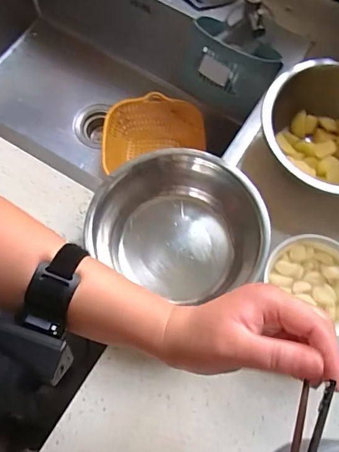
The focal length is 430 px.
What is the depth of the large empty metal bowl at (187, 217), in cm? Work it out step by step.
Endpoints: (83, 226), (270, 226)
Actual span: about 25.8 cm
Span in the image = 270 - 83 = 187 px
Distance from the camera = focal length * actual span / span in the image = 430 * 25.8 / 187 = 59.3 cm
